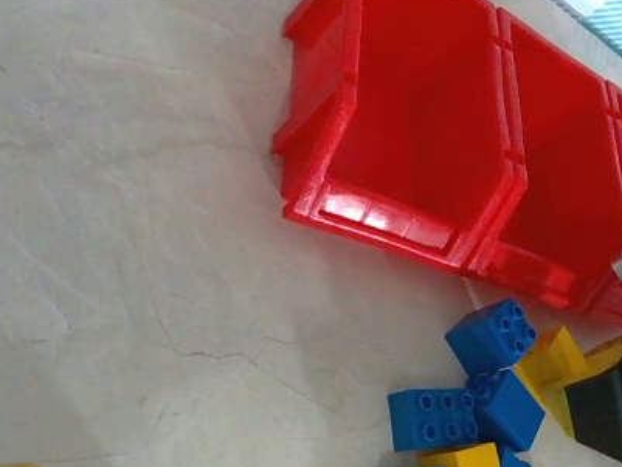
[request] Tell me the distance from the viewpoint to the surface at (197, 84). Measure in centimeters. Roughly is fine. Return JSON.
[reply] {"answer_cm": 35}
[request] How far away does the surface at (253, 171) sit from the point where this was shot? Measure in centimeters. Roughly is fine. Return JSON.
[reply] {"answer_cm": 35}
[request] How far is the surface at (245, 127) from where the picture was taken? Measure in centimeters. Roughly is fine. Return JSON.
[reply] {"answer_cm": 36}
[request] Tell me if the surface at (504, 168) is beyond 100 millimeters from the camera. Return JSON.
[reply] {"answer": true}
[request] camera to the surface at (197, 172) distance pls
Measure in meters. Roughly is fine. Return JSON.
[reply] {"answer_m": 0.33}
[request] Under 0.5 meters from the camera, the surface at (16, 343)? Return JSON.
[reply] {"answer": true}
